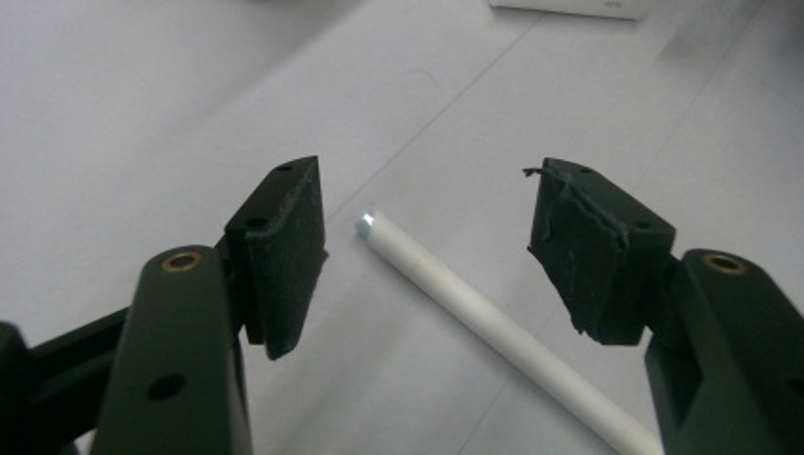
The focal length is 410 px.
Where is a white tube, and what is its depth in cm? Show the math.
Pixel: (420, 266)
Opposite edges: (498, 352), (518, 327)
Size in the image = √((518 - 498)² + (352 - 327)²) = 32 px
True size ≈ 1.2 cm
Depth = focal length · true size / size in the image = 410 · 1.2 / 32 = 15.4 cm
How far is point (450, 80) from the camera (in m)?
0.201
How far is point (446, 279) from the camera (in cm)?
15.2
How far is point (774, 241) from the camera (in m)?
0.192
